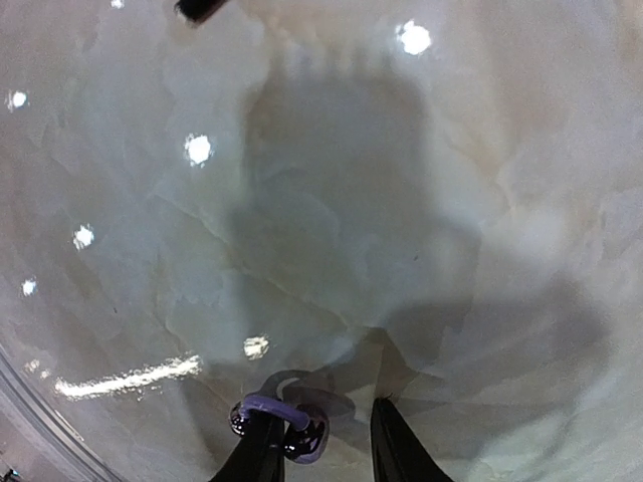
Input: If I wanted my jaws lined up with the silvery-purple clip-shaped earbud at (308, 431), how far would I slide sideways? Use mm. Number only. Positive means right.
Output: -5
